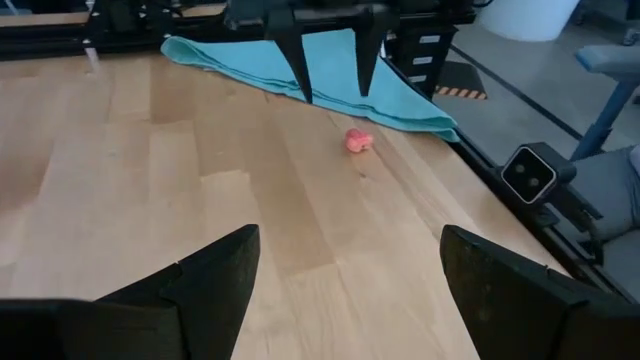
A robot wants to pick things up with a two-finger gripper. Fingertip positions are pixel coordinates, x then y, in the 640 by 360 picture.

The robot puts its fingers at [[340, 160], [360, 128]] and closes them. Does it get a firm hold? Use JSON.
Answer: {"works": true}

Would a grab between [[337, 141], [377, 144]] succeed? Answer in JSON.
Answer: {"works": true}

